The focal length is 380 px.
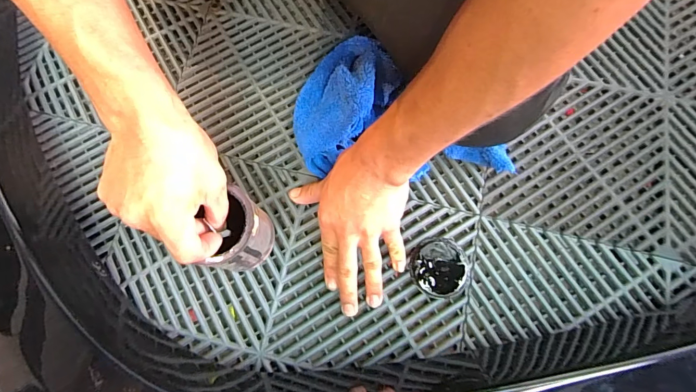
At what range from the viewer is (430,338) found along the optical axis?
0.412 metres

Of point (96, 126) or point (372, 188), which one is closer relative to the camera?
point (372, 188)

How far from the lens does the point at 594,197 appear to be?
44.9 centimetres

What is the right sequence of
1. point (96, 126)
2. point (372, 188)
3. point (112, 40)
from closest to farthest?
point (112, 40) < point (372, 188) < point (96, 126)

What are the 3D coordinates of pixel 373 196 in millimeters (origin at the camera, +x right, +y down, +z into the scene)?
(23, 0, 357)

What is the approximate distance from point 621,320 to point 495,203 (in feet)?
0.560

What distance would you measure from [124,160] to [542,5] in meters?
0.283

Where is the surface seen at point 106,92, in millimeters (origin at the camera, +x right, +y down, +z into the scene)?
(-172, -73, 259)

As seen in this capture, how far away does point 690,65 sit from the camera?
496mm

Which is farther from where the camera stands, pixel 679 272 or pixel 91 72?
pixel 679 272

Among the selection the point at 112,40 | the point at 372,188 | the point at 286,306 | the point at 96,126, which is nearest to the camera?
the point at 112,40

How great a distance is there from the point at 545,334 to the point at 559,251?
90mm

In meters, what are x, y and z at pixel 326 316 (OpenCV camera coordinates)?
(-0.024, 0.129, 0.416)

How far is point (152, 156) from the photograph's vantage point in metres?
0.267

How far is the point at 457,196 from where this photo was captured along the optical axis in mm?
445

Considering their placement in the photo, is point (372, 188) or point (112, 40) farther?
point (372, 188)

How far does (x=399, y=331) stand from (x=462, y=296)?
78 mm

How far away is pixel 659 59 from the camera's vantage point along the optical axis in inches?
19.22

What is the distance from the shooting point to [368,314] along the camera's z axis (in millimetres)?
417

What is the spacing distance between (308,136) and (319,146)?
0.020m

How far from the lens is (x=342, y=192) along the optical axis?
14.41 inches

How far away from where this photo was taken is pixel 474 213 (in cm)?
44.0

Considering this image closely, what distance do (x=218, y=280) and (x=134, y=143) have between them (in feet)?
0.667
